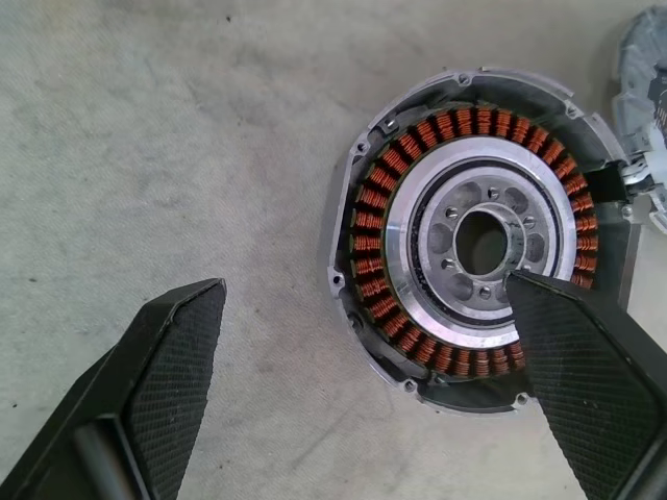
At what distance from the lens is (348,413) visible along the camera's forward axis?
0.468 ft

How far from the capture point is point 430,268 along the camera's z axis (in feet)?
0.430

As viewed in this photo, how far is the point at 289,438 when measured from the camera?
13.8 cm

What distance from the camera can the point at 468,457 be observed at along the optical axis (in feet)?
0.501

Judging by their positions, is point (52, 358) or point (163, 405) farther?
point (52, 358)

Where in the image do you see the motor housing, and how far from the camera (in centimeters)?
[475, 267], 14.3 centimeters

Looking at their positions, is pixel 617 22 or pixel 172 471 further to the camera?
pixel 617 22

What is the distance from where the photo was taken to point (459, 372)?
0.132m

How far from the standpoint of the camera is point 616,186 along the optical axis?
142 mm

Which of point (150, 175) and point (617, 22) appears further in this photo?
point (617, 22)

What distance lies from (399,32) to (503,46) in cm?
4.5

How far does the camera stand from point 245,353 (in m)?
0.134

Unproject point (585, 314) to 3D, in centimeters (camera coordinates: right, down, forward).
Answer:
(4.5, 1.1, 7.1)

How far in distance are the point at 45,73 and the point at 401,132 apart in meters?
0.108

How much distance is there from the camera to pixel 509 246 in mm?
139

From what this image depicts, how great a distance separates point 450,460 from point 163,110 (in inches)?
6.15

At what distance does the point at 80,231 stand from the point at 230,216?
0.143 feet

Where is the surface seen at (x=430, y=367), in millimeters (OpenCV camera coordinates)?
(33, 38, 132)
